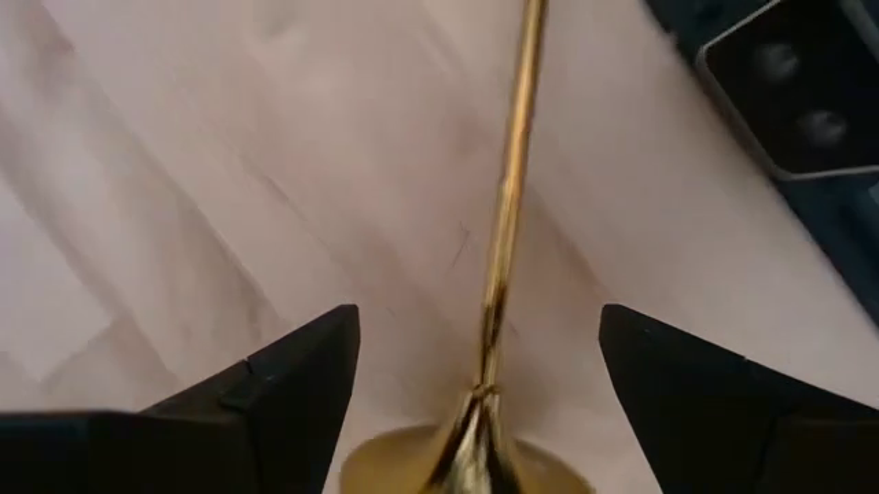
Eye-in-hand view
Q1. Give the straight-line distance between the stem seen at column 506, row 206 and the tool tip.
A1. Distance from the claw tips to the stem seen at column 506, row 206 is estimated at 5cm.

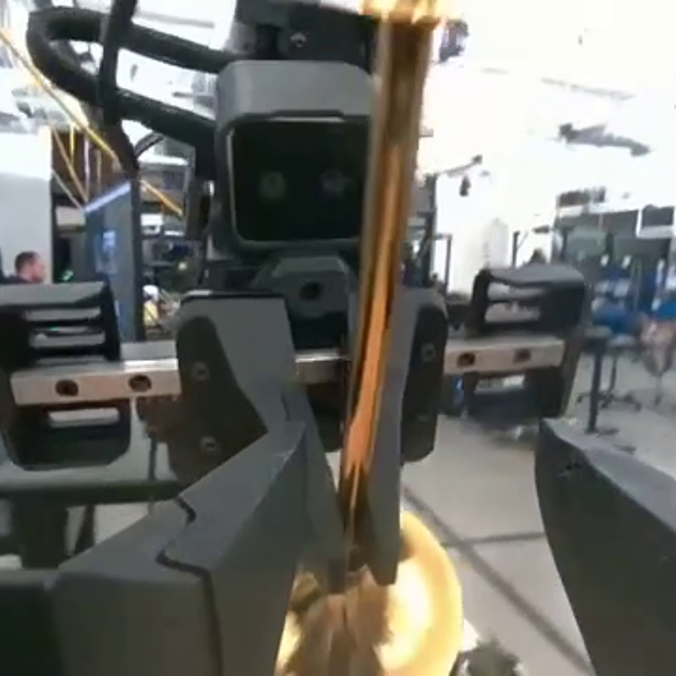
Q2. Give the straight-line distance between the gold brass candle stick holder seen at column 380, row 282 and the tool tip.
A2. Distance from the claw tips to the gold brass candle stick holder seen at column 380, row 282 is estimated at 3cm.

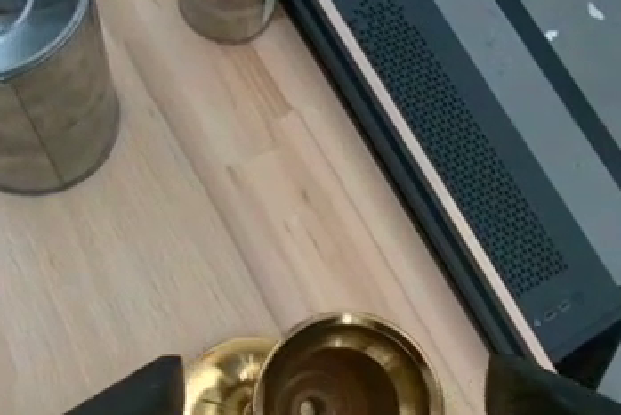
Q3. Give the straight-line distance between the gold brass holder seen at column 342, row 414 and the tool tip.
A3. Distance from the claw tips to the gold brass holder seen at column 342, row 414 is estimated at 1cm.

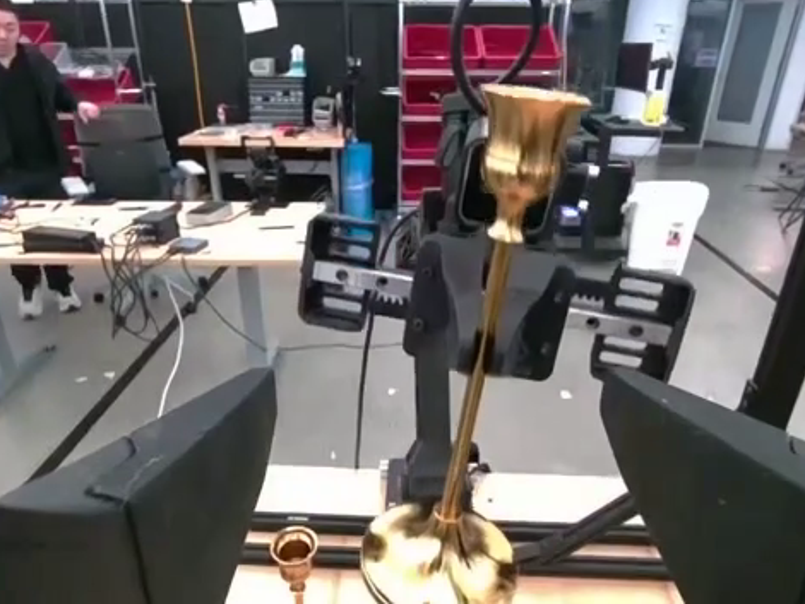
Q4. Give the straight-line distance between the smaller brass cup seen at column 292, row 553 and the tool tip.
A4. Distance from the claw tips to the smaller brass cup seen at column 292, row 553 is estimated at 34cm.

